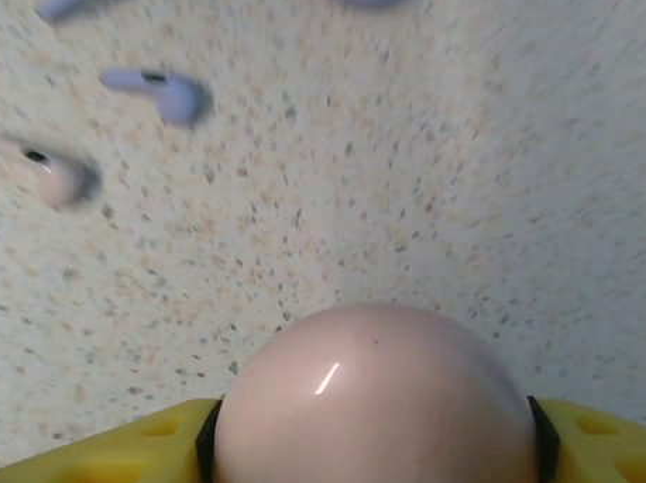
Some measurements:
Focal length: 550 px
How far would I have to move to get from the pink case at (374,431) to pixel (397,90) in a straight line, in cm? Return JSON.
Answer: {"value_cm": 17}
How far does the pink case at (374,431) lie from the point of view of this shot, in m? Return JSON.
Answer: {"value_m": 0.07}
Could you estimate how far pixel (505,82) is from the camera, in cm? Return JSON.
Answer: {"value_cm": 23}
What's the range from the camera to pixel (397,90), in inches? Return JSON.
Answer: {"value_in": 9}
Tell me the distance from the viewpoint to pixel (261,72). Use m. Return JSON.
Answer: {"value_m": 0.21}
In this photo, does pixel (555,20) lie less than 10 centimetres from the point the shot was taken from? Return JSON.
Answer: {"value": false}
